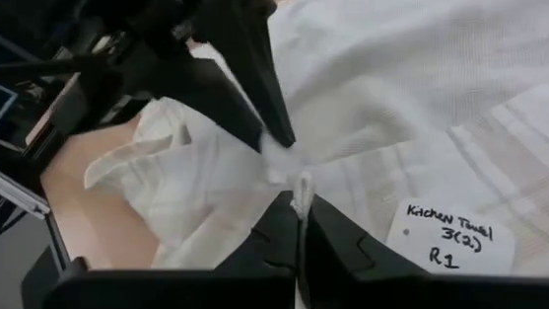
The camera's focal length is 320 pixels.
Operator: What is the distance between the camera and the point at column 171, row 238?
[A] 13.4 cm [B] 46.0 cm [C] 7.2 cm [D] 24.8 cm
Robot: D
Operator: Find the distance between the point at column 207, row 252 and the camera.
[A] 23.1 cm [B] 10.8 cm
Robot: A
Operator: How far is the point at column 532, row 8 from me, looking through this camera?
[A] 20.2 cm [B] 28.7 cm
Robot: A
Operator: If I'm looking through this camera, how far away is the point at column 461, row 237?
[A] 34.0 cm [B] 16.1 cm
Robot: B
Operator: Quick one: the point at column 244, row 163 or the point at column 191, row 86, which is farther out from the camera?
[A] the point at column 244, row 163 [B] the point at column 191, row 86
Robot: A
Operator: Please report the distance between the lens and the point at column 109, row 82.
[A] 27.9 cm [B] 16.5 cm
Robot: B
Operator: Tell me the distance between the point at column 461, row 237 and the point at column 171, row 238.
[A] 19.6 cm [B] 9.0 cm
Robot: A
